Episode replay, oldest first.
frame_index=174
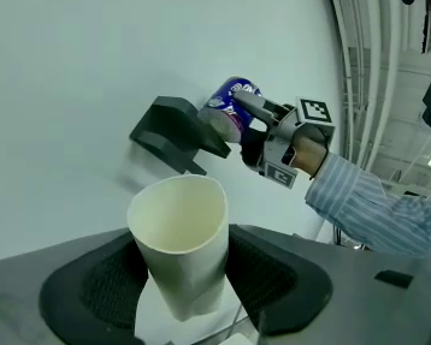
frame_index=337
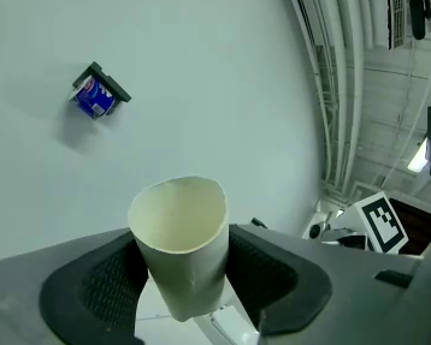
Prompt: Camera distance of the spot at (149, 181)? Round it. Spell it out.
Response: eighty-two centimetres

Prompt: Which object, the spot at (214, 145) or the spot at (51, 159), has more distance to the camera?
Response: the spot at (214, 145)

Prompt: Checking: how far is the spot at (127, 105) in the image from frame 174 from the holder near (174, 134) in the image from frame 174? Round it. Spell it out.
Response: twelve centimetres

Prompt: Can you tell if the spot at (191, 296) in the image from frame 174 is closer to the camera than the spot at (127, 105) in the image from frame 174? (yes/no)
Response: yes

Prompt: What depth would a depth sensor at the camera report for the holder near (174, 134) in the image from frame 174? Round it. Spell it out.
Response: thirty-seven centimetres

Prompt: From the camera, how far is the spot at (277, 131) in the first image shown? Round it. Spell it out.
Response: twenty-nine centimetres

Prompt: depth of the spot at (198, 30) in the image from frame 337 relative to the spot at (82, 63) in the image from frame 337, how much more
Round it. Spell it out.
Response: twenty-four centimetres

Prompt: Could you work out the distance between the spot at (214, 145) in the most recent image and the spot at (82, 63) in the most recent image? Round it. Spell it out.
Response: seventy-seven centimetres

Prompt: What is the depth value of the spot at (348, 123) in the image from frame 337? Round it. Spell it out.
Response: two hundred ten centimetres

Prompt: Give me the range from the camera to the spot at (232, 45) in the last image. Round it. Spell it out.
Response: eighty-five centimetres

